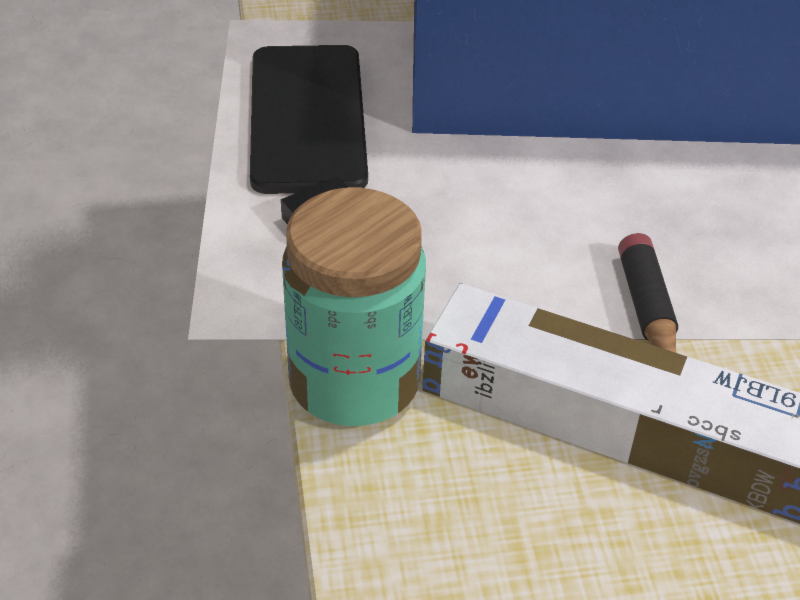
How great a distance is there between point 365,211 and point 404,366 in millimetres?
76

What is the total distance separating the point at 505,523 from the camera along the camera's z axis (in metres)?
0.566

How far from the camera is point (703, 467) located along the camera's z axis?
0.570 metres

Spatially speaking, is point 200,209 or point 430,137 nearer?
point 430,137

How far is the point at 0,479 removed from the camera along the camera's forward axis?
1329 mm

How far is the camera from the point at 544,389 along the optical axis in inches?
22.85

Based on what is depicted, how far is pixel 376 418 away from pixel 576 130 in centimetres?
26.1

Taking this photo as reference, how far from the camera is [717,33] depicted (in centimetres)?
71.3

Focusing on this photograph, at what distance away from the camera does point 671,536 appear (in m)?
0.563

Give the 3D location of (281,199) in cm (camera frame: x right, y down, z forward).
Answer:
(-6.6, -5.6, 69.6)

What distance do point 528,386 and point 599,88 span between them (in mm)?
236

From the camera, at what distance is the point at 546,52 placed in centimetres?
72.4

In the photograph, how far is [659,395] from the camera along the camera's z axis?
0.571m

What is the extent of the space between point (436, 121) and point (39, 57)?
1280 millimetres

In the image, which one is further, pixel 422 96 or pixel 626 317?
pixel 422 96

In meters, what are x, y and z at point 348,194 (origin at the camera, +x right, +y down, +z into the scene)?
(-0.023, -0.048, 0.565)

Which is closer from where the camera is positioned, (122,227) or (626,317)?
(626,317)

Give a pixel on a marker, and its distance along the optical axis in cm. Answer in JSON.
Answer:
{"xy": [648, 291], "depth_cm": 64.7}
